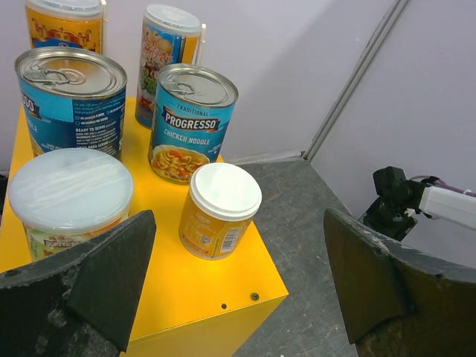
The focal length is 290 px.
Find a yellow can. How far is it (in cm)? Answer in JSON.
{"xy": [224, 197], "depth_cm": 24.9}
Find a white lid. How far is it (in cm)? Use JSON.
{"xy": [70, 191], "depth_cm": 19.1}
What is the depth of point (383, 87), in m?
0.87
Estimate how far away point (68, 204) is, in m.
0.18
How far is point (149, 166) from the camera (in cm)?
35.2
